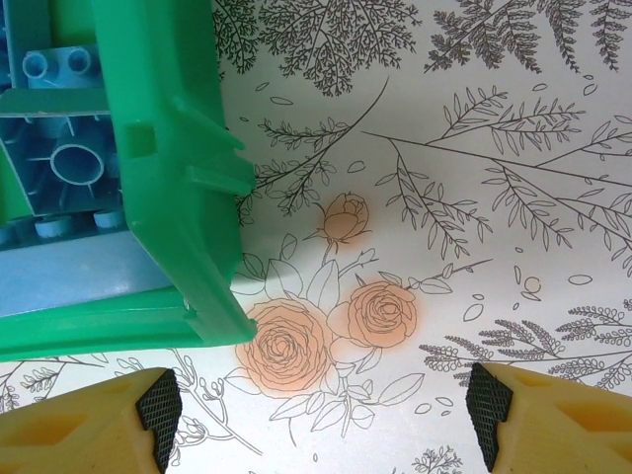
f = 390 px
the blue lego located at (73, 252) left/right of gripper:
left
lateral correction for the teal-green container located at (183, 173):
left 3.0cm
fingertip plane to the teal-green container located at (183, 173):
1.0cm
the blue lego located at (73, 252) depth along approach from the fingertips:
2.6cm
